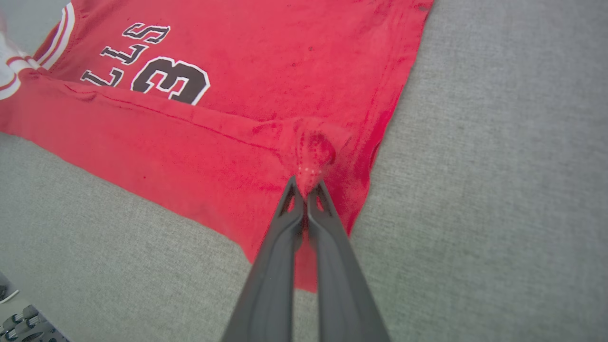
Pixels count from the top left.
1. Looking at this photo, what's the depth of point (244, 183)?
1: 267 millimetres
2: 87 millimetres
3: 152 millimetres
3
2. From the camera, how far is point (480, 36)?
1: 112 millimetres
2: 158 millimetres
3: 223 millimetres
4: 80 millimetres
2
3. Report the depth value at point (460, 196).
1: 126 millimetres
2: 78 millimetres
1
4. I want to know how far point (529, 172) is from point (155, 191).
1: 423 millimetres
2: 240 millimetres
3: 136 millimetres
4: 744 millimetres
2
